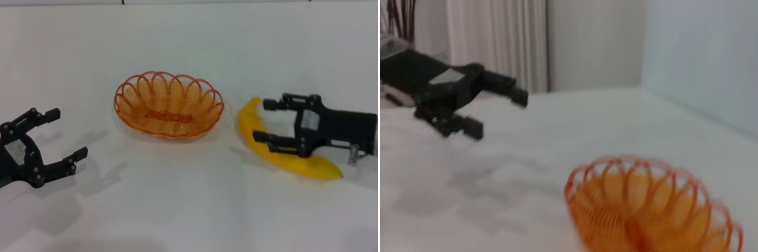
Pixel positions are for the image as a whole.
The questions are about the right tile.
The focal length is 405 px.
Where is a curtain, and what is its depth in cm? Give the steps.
Location: (495, 16)
Edge pixels: (448, 21), (546, 19)
Size in the image = sqrt((546 - 448)^2 + (21 - 19)^2) = 98 px
Real size ≈ 34.4 cm
Distance = focal length * real size / size in the image = 405 * 34.4 / 98 = 142.2 cm
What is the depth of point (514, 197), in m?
0.436
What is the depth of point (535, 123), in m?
0.661
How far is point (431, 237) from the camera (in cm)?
37.1
